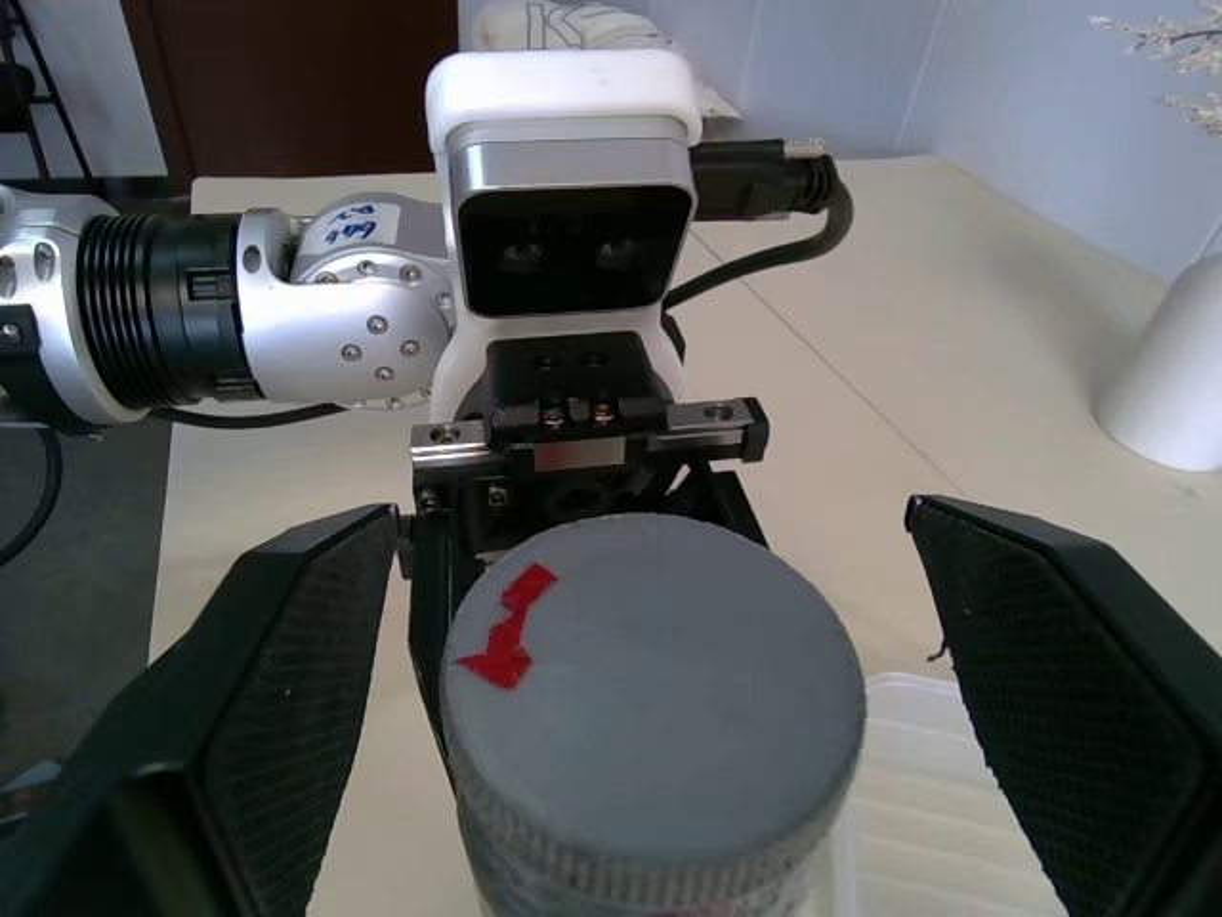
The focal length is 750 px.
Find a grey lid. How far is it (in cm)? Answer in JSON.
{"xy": [673, 746], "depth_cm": 6.9}
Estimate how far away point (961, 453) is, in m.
0.459
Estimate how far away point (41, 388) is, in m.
0.206
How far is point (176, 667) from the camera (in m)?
0.063
